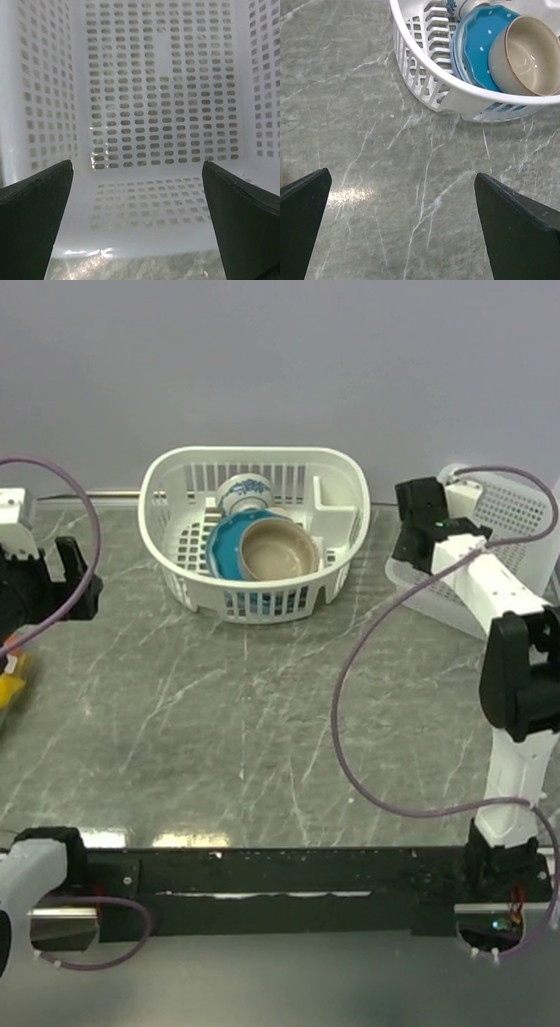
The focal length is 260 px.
The segment joining the dish basket at pixel x=426, y=84 and point x=393, y=130 has a length of 10.9cm.
Along the camera's viewing axis, the dish basket at pixel x=426, y=84 is 43.6cm out.
Of point x=440, y=35 and point x=333, y=135, the one nearer the lens is point x=333, y=135.
Of the two, point x=494, y=238 and point x=394, y=253, the one nearest the camera is point x=494, y=238.
The distance from point x=440, y=35 to point x=333, y=135 is 29.8cm.
Seen from the camera, point x=393, y=130 lies at a depth of 48.9cm.
